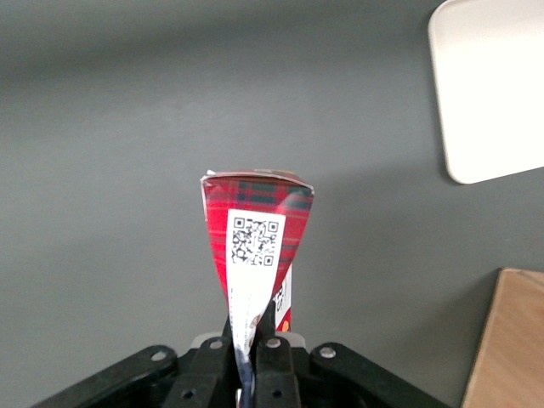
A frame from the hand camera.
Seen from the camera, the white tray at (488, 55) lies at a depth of 475 mm.
